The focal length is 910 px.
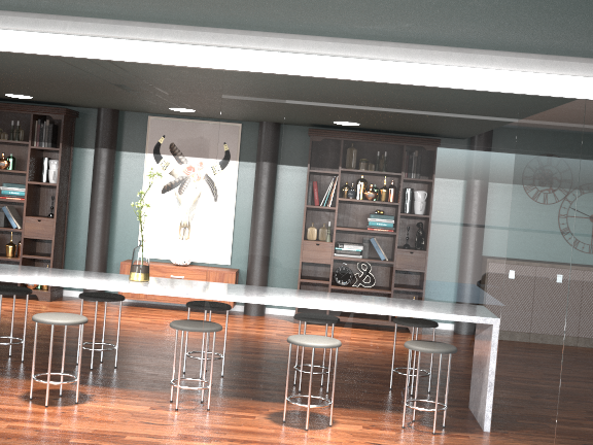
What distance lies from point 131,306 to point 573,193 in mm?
6447

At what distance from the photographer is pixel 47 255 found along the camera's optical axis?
9548 millimetres

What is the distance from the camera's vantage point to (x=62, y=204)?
9.57 m

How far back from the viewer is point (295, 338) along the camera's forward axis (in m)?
3.93

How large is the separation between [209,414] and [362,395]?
2.19 ft

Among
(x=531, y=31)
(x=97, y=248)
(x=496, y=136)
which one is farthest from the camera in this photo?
(x=97, y=248)

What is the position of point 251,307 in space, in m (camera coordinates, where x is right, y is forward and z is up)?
(-0.19, 3.94, -0.37)

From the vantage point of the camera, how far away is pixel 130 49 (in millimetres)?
3891

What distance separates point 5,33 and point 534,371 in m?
2.68

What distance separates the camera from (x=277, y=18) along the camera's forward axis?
11.2ft

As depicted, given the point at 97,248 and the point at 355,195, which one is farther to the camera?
the point at 97,248

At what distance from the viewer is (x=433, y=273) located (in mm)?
3897

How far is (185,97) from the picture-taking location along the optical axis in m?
7.34

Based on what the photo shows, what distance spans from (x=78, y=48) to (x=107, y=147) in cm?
577

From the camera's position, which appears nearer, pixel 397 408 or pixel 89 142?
pixel 397 408

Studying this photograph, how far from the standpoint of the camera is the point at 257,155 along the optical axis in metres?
3.92

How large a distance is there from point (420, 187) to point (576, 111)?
0.73m

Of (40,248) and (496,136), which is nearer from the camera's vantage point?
(496,136)

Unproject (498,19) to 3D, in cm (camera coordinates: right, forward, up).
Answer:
(69, 307, 69)

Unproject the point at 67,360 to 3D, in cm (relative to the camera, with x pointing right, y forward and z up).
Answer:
(-166, 668, -100)

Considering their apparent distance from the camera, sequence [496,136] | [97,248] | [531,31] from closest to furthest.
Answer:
[531,31]
[496,136]
[97,248]

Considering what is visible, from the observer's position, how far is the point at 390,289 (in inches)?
154

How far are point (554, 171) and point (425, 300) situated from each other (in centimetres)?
77
